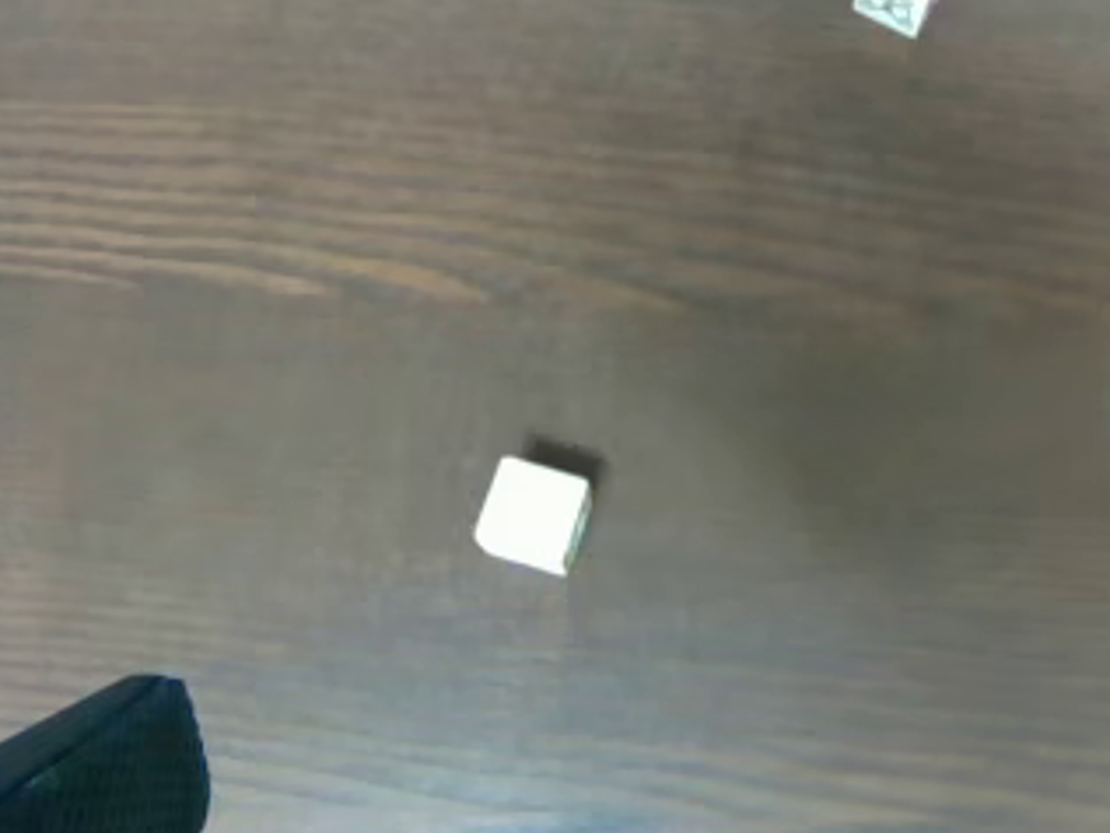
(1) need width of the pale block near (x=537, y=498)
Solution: Close to 1.3 inches.
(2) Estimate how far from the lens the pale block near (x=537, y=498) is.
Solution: Roughly 15.1 inches from the viewpoint.
